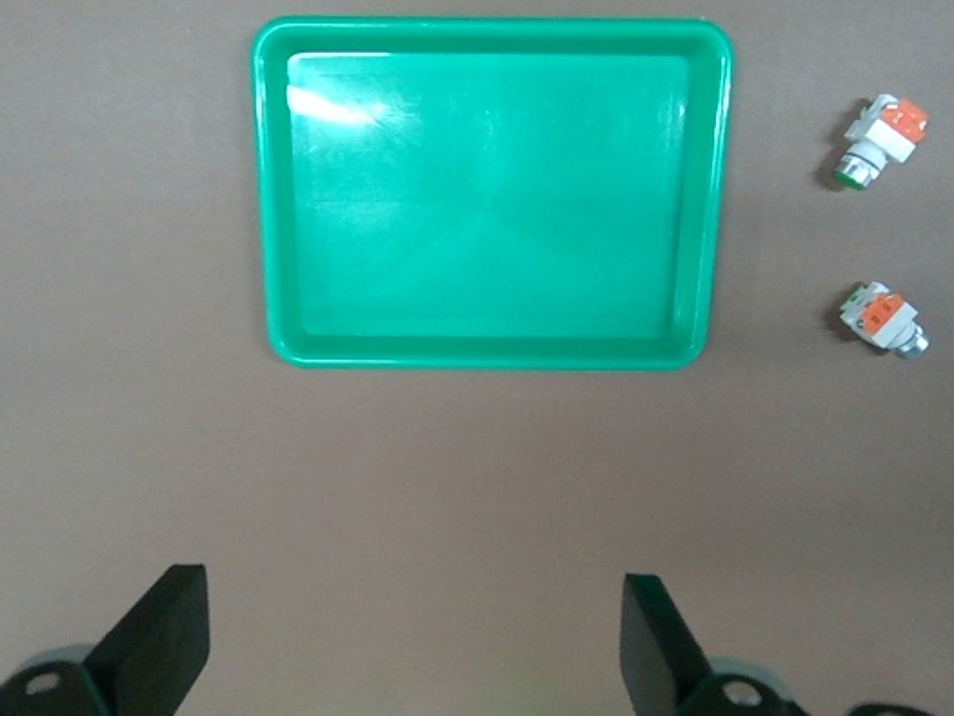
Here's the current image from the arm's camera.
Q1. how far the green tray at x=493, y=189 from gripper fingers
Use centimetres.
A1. Around 41.2cm

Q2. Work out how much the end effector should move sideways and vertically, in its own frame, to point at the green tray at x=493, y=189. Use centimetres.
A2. 3.5cm to the right; 14.8cm up

